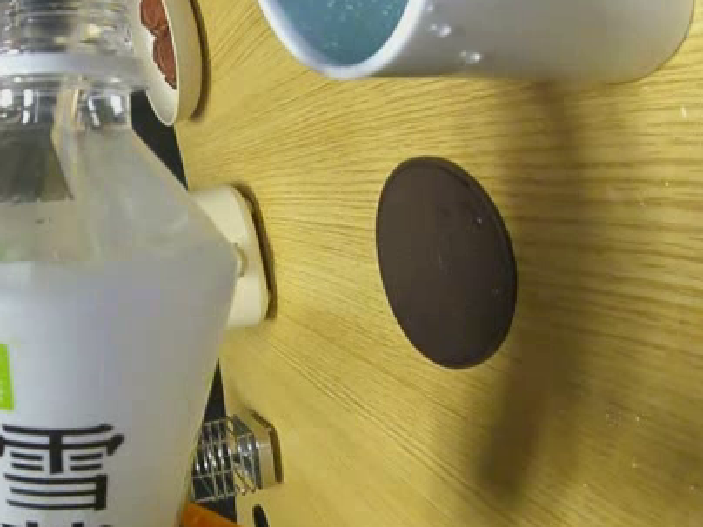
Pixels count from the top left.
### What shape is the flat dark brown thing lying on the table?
Round, like a disc

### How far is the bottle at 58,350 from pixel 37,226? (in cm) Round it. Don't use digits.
two centimetres

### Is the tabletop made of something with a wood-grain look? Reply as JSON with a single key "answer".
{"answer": "yes"}

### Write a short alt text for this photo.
A clear-necked bottle and a white cup near a dark round coaster on a light wooden table.

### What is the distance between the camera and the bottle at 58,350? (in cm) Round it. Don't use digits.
six centimetres

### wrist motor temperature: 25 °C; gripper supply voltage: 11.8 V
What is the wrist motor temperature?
25 °C

